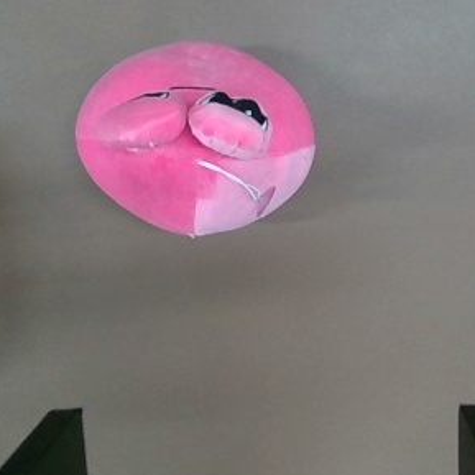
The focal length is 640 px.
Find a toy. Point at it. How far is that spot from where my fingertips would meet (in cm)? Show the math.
Where the fingertips would meet: at (272, 418), depth ≈ 16.4 cm
Toy: at (196, 135), depth ≈ 41.7 cm
Forward = object depth − fingertip depth = 41.7 − 16.4 = 25.3 cm
Right of the fingertips ≈ -6.7 cm
Down from the fingertips ≈ -9.3 cm
Straight-line distance = √(forward² + right² + down²) = √(25.3² + (-6.7)² + (-9.3)²) = 27.8 cm
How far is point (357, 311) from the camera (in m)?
0.618
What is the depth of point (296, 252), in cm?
61.0
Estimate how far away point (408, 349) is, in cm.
62.3
